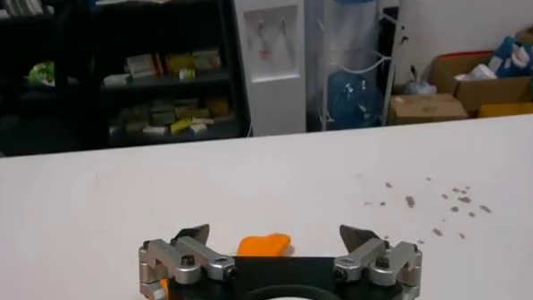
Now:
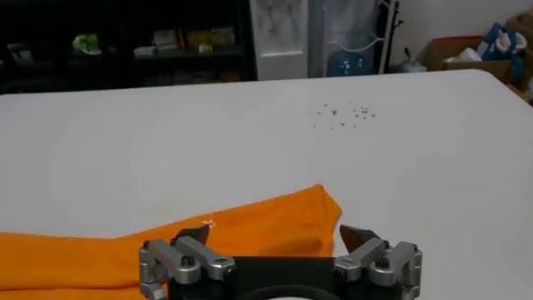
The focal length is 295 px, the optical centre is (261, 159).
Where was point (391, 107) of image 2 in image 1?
[511, 190]
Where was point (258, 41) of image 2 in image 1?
[248, 66]
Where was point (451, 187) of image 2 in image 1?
out of view
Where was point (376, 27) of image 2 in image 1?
[377, 44]
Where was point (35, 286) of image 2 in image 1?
out of view
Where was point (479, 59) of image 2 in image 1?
[494, 76]
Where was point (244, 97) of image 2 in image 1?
[246, 170]
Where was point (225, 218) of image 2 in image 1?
out of view
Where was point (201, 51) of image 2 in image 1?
[182, 78]
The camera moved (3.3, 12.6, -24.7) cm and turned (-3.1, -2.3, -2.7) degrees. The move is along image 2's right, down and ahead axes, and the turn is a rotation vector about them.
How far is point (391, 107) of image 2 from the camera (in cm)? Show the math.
In image 1: (511, 190)
Lens distortion: small
With the camera's turn undone = (511, 190) rotated by (3.1, 2.3, 2.7) degrees = (529, 187)
Shift in x = 529 - 391 = 138 px
Pixels from centre = 529 - 261 = 268 px
Depth = (focal length · move right - pixels from centre · move ahead) / shift = (295 · 3.3 - 268 · (-24.7)) / 138 = (973.5 - (-6619.6)) / 138 = 7593.1 / 138 = 55.0 cm
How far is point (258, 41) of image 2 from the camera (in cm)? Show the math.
In image 1: (248, 66)
Lens distortion: small
With the camera's turn undone = (248, 66) rotated by (3.1, 2.3, 2.7) degrees = (265, 48)
Shift in x = 265 - 258 = 7 px, too small to triangulate
Depth by eye ≈ 163.4 cm
